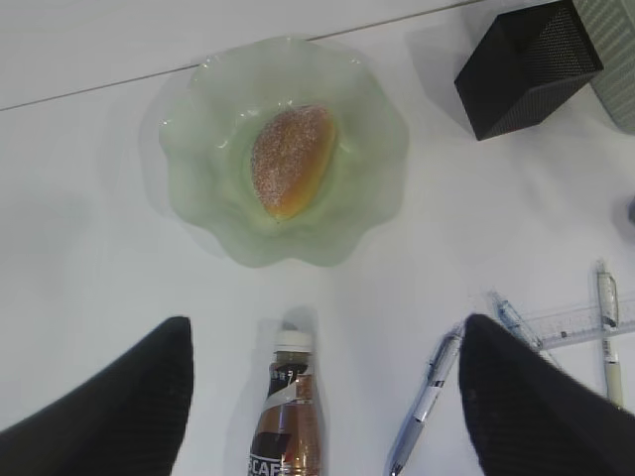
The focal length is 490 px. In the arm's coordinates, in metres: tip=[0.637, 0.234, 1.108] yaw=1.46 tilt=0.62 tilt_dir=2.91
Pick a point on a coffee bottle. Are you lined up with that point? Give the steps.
Coffee bottle: pixel (287, 422)
Spot straight below the gripper: (291, 347)
Error right in the picture ≈ -0.003 m
Error up in the picture ≈ -0.056 m
Picture right, in the arm's axes = (cos(yaw), sin(yaw)) = (cos(1.46), sin(1.46)) = (0.111, 0.994)
Picture up, in the arm's axes = (-sin(yaw), cos(yaw)) = (-0.994, 0.111)
Move = error right × picture right + error up × picture up = -0.003 × (0.111, 0.994) + (-0.056) × (-0.994, 0.111) = (0.055, -0.009) m
Goal = tip + move = (0.637, 0.234) + (0.055, -0.009) = (0.692, 0.225) m
Length of the move = √(0.055² + (-0.009)²) = 0.056 m
Lined up (within 0.02 m)? 0.056 ≥ 0.02, so no
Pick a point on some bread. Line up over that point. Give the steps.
Bread: pixel (291, 172)
Spot straight below the gripper: (291, 347)
Error right in the picture ≈ -0.005 m
Error up in the picture ≈ 0.144 m
Picture right, in the arm's axes = (cos(yaw), sin(yaw)) = (cos(1.46), sin(1.46)) = (0.111, 0.994)
Picture up, in the arm's axes = (-sin(yaw), cos(yaw)) = (-0.994, 0.111)
Move = error right × picture right + error up × picture up = -0.005 × (0.111, 0.994) + 0.144 × (-0.994, 0.111) = (-0.144, 0.011) m
Goal = tip + move = (0.637, 0.234) + (-0.144, 0.011) = (0.493, 0.245) m
Length of the move = √((-0.144)² + 0.011²) = 0.144 m
Lined up before moving (within 0.02 m)? 0.144 ≥ 0.02, so no
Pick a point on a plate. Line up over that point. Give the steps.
Plate: pixel (199, 149)
Spot straight below the gripper: (291, 347)
Error right in the picture ≈ -0.089 m
Error up in the picture ≈ 0.178 m
Picture right, in the arm's axes = (cos(yaw), sin(yaw)) = (cos(1.46), sin(1.46)) = (0.111, 0.994)
Picture up, in the arm's axes = (-sin(yaw), cos(yaw)) = (-0.994, 0.111)
Move = error right × picture right + error up × picture up = -0.089 × (0.111, 0.994) + 0.178 × (-0.994, 0.111) = (-0.187, -0.069) m
Goal = tip + move = (0.637, 0.234) + (-0.187, -0.069) = (0.450, 0.165) m
Length of the move = √((-0.187)² + (-0.069)²) = 0.199 m
Lined up before moving (within 0.02 m)? 0.199 ≥ 0.02, so no
